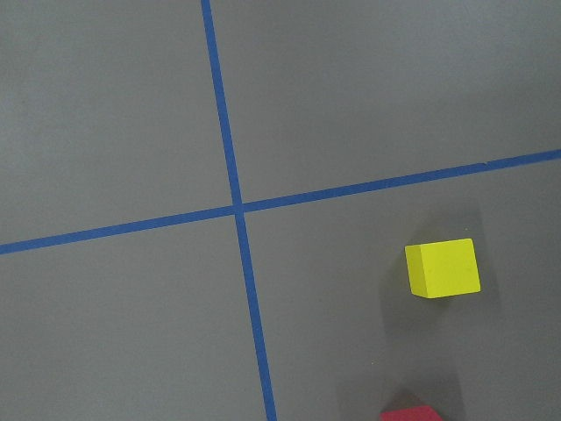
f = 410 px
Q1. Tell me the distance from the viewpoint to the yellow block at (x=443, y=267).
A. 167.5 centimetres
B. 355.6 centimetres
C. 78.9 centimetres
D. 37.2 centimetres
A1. D

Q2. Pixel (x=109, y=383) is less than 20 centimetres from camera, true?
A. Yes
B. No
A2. B

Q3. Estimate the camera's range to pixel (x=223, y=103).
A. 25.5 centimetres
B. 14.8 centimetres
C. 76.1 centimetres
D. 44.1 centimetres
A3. D

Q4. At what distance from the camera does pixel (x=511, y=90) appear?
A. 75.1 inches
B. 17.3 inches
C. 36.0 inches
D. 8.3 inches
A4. B

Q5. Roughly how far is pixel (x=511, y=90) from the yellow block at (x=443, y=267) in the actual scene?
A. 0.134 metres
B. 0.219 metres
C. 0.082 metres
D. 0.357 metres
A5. B

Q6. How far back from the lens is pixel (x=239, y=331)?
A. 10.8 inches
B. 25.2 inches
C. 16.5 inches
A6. C

